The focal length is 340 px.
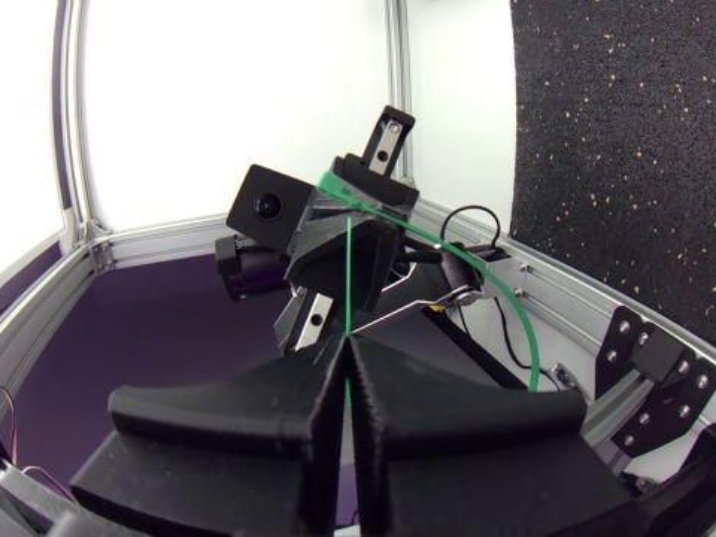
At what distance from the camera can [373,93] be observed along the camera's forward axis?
709 millimetres

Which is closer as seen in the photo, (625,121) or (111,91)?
(625,121)

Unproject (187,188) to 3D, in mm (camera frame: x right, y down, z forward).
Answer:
(-372, -171, 658)

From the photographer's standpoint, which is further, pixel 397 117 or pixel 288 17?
pixel 288 17

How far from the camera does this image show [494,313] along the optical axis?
572mm

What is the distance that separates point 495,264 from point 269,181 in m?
0.35

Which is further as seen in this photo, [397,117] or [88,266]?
[88,266]

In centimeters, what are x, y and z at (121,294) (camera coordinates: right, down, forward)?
(-211.2, 26.1, 250.5)

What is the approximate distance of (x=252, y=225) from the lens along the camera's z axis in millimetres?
198

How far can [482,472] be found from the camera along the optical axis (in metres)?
0.04

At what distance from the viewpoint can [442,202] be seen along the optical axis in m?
0.68

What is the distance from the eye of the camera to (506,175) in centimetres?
48.1

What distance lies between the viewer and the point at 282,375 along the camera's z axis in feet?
0.20

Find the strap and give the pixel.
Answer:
(349, 276)

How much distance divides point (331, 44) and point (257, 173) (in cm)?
62.4

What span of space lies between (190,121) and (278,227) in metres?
0.58

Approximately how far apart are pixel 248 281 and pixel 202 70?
578mm

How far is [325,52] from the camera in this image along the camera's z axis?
2.100 feet
